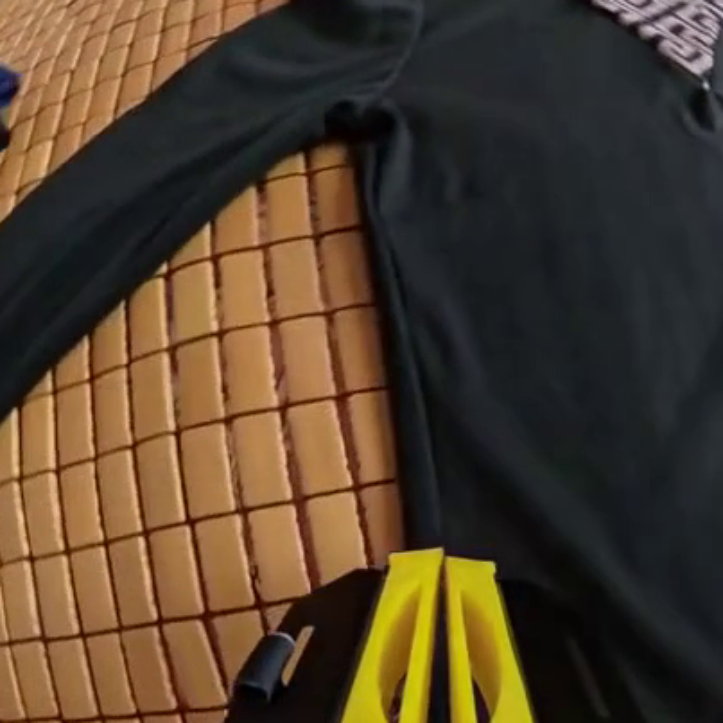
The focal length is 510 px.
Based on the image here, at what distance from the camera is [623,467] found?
234mm

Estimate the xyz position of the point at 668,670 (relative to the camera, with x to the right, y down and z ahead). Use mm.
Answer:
(157, 147, 190)

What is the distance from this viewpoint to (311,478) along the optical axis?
0.827 ft

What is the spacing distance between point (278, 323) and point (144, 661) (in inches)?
7.71

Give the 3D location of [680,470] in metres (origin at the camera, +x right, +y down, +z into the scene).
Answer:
(0.168, 0.047, 0.229)

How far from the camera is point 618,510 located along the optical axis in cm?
22.4

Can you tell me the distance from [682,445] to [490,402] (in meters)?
0.108

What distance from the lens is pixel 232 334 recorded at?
0.940ft

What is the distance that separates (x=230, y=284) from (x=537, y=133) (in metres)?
0.209

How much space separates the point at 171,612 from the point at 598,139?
38.2 cm

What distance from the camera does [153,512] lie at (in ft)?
0.835

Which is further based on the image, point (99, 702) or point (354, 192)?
point (354, 192)

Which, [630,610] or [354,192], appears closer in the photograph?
[630,610]

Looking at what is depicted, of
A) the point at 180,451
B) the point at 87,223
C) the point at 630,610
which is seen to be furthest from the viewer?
the point at 87,223

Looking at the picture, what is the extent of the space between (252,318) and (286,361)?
34 millimetres

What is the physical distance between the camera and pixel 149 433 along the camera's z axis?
27.2 centimetres

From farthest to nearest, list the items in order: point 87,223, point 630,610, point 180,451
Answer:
point 87,223 → point 180,451 → point 630,610

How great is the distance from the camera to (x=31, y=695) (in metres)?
0.228

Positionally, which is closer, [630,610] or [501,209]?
[630,610]

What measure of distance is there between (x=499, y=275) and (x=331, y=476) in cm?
14.1

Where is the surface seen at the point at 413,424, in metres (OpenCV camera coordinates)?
(0.025, 0.030, 0.248)

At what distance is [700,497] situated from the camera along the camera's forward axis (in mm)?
223

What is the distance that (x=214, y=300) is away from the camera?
0.297 metres
